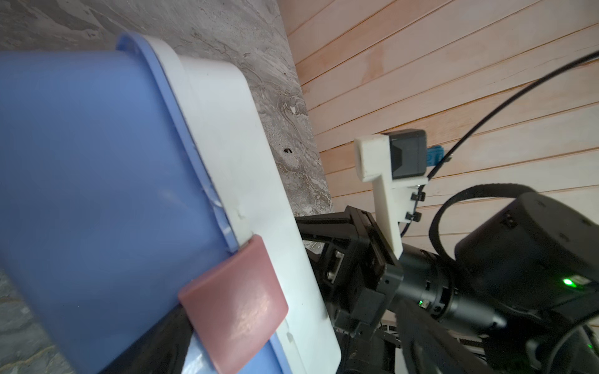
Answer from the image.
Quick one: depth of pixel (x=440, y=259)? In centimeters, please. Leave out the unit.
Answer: 18.3
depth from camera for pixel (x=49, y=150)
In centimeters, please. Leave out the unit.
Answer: 7.7
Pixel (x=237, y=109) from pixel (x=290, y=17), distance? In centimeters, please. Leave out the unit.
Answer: 59.2
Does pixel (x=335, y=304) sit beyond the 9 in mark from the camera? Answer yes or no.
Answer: no
